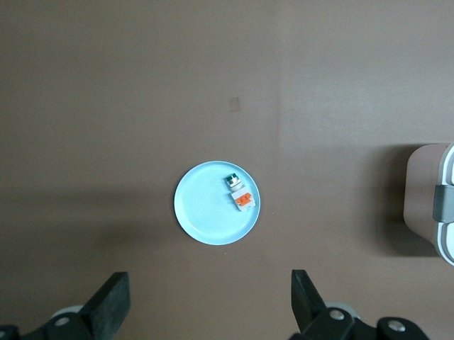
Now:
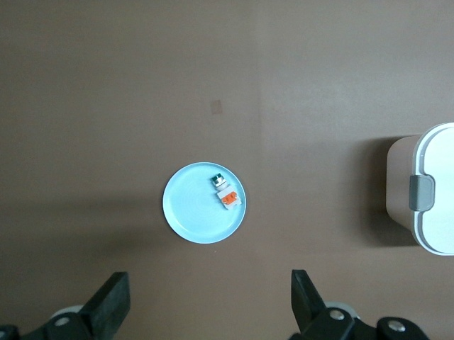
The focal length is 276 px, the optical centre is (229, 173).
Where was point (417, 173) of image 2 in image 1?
[444, 183]
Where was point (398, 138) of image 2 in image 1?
[420, 145]
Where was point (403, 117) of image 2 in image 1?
[425, 125]
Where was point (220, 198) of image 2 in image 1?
[234, 199]
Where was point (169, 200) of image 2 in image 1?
[180, 198]
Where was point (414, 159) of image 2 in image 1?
[441, 168]
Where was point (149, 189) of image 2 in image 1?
[160, 186]
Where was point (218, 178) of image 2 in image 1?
[233, 179]
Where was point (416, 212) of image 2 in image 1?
[440, 224]
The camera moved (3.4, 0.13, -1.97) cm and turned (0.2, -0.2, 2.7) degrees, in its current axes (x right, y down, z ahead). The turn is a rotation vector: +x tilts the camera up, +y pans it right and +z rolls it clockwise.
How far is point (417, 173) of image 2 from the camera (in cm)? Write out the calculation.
Match in image 1: (444, 183)
Lens distortion: small
With the camera's turn undone = (444, 183) rotated by (-0.2, 0.2, -2.7) degrees = (446, 174)
Parallax in x = 446 - 417 = 29 px
Pixels from centre = 446 - 229 = 217 px
Depth = (focal length * move right - pixels from centre * move ahead) / parallax = (276 * 3.4 - 217 * (-1.97)) / 29 = (938.4 - (-427.49)) / 29 = 1365.89 / 29 = 47.1 cm
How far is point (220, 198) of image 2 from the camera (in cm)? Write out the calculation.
Match in image 1: (234, 199)
Lens distortion: small
With the camera's turn undone = (234, 199) rotated by (-0.2, 0.2, -2.7) degrees = (236, 200)
Parallax in x = 236 - 220 = 16 px
Pixels from centre = 236 - 229 = 7 px
Depth = (focal length * move right - pixels from centre * move ahead) / parallax = (276 * 3.4 - 7 * (-1.97)) / 16 = (938.4 - (-13.79)) / 16 = 952.19 / 16 = 59.5 cm
